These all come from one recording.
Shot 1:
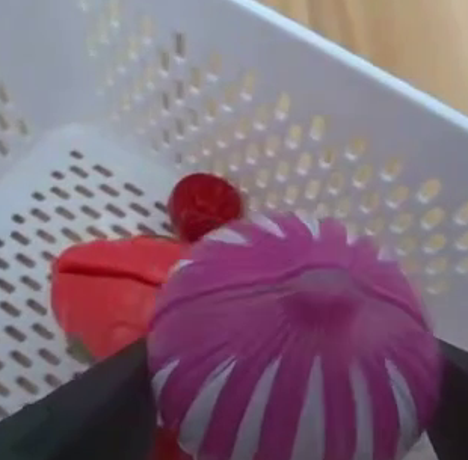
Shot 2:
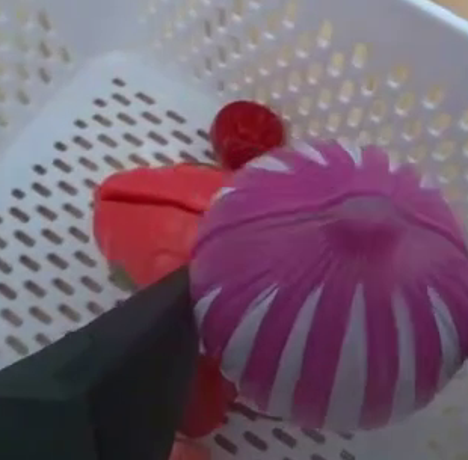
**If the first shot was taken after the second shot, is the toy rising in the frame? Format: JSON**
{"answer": "no"}

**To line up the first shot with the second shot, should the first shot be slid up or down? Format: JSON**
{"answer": "up"}

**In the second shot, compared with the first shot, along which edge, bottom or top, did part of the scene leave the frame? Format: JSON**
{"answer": "top"}

